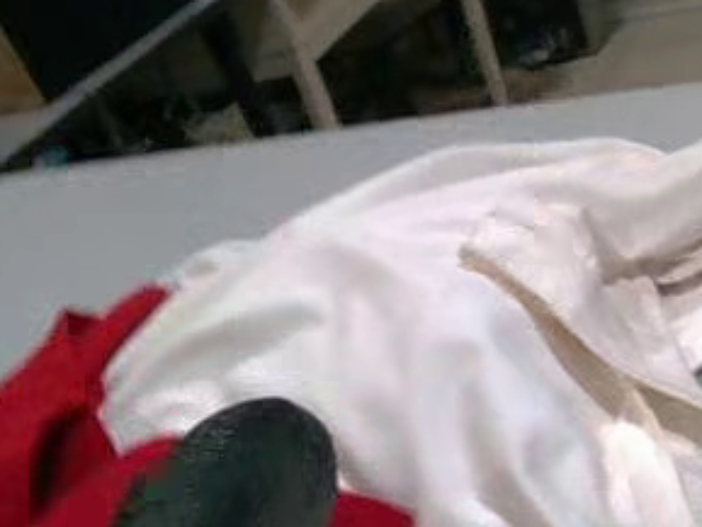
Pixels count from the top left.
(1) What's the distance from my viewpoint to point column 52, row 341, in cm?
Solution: Around 47.2cm.
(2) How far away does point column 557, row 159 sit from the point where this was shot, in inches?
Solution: Roughly 16.8in.
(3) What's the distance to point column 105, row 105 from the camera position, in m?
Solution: It's 0.996m away.
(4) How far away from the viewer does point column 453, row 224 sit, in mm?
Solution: Somewhere near 396mm.
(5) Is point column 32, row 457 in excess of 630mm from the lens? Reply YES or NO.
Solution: NO
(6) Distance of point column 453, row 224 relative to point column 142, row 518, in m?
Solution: That's roughly 0.327m.
